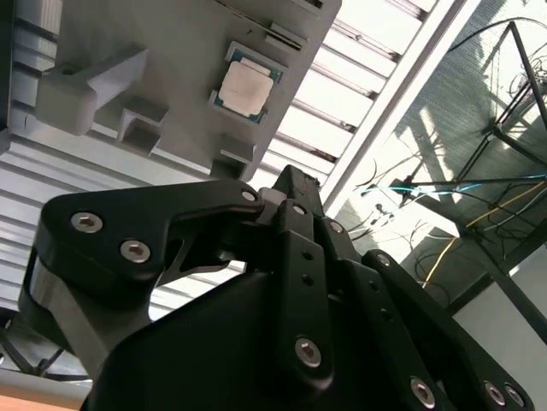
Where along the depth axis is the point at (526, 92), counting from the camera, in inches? About 46.0 inches.
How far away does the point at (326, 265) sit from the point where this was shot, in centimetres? Estimated at 11.4 centimetres.
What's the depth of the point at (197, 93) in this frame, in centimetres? About 33.1 centimetres.
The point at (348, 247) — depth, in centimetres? Around 12.3 centimetres.
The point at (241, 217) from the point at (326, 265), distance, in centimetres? Roughly 3.3 centimetres in a straight line.
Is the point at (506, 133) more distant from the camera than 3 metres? no
